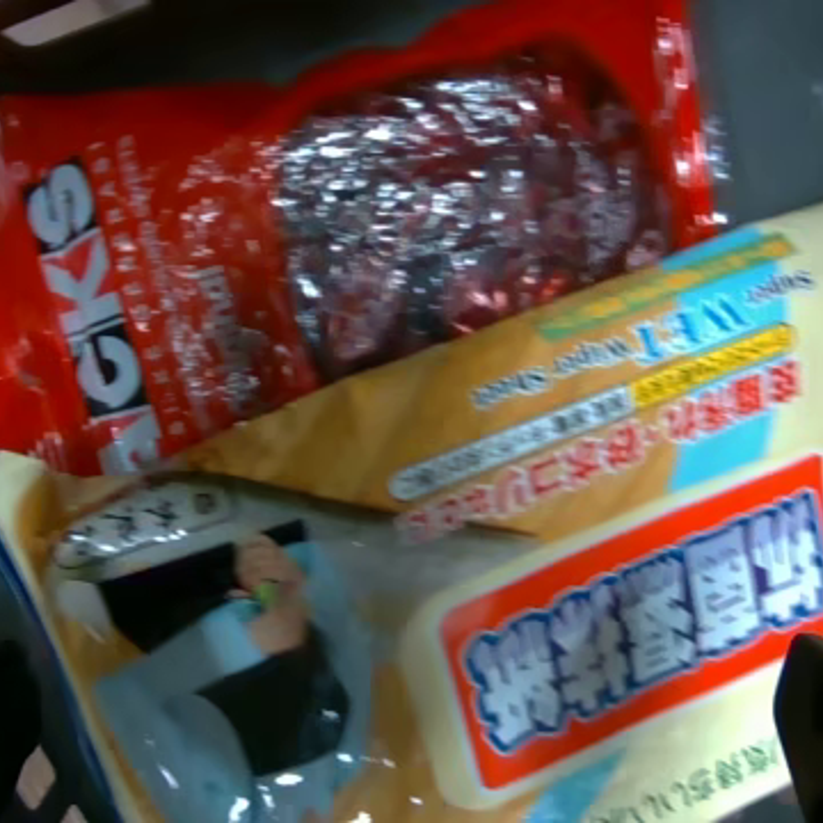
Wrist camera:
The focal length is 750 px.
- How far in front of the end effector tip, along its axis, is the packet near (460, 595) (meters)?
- 0.031 meters.
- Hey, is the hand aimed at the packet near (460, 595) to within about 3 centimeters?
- Yes.
